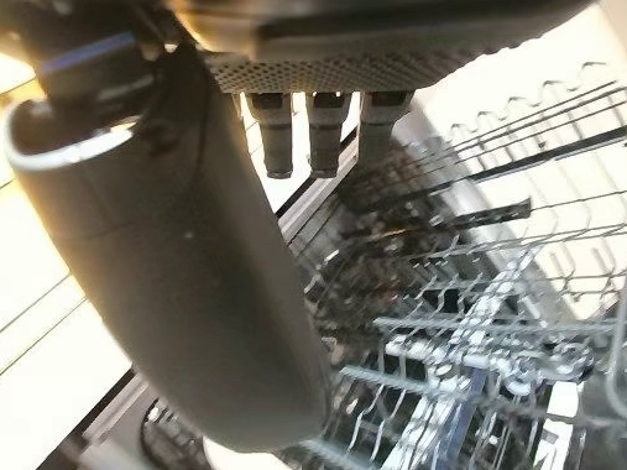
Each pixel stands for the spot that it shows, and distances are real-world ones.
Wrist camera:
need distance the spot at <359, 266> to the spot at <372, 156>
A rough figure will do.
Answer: 450 mm
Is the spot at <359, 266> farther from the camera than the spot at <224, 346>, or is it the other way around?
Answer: the spot at <359, 266>
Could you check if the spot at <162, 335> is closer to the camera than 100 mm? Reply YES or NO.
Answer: YES
